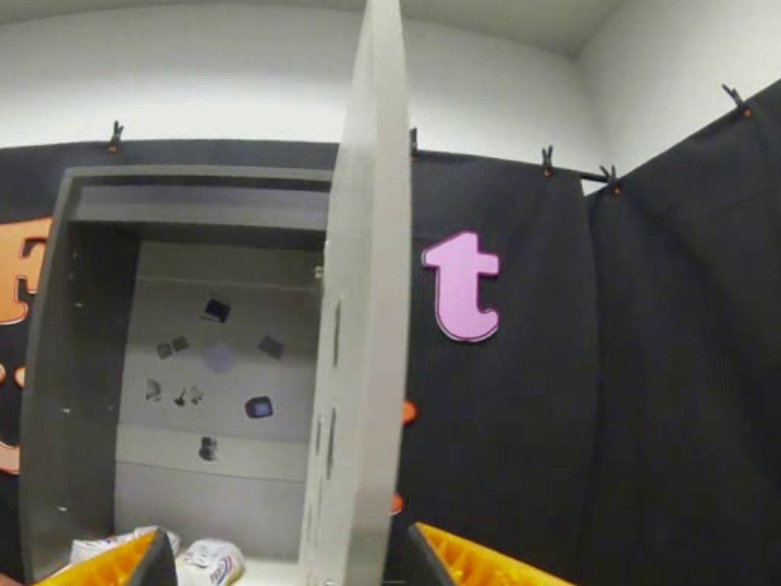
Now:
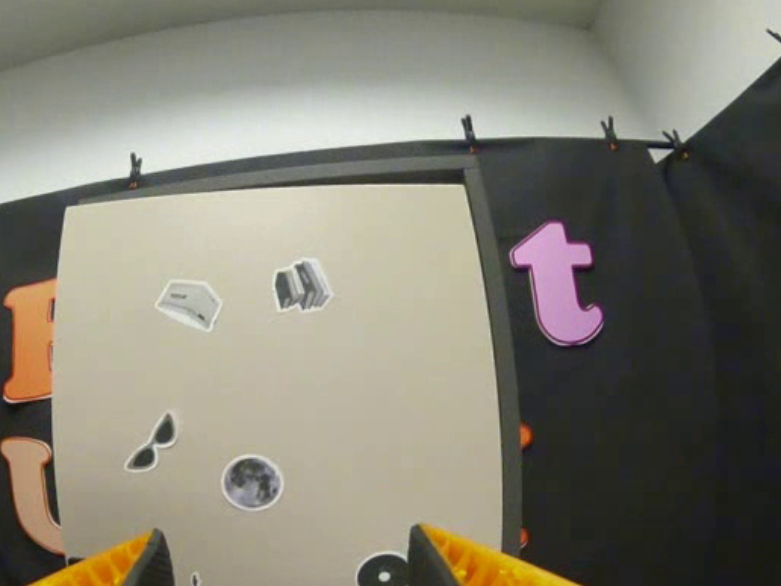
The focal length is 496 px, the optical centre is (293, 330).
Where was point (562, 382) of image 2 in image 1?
[449, 371]
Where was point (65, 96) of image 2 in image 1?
[68, 56]
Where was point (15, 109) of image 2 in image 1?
[19, 63]
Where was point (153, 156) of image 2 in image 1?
[135, 125]
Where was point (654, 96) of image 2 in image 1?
[615, 130]
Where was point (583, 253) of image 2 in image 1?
[491, 263]
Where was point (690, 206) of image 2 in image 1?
[607, 237]
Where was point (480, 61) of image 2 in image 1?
[459, 74]
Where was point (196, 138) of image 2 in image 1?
[177, 113]
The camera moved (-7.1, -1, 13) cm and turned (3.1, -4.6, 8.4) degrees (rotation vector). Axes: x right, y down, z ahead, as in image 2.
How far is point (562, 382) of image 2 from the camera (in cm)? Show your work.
In image 1: (449, 371)
Lens distortion: too large to triangulate
Depth by eye ≈ 71.2 cm
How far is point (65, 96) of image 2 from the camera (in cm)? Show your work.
In image 1: (68, 56)
Lens distortion: too large to triangulate
Depth by eye ≈ 143.4 cm
